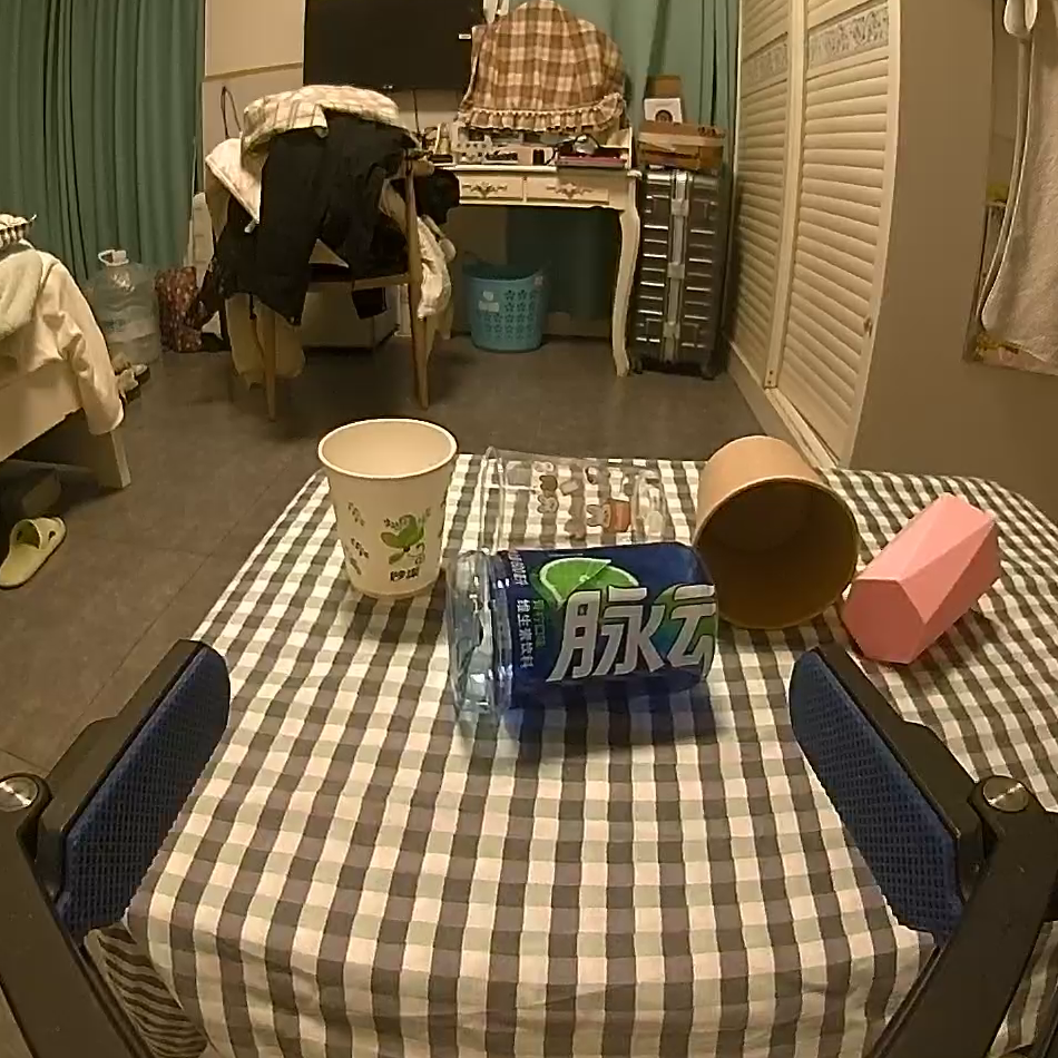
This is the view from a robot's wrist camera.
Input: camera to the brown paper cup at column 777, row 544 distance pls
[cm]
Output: 37.0
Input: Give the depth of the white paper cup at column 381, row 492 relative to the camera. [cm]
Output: 32.1
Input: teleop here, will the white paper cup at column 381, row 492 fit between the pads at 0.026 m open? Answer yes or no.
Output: No.
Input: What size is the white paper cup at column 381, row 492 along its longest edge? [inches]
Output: 3.9
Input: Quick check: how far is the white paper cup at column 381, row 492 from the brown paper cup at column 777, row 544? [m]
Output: 0.222
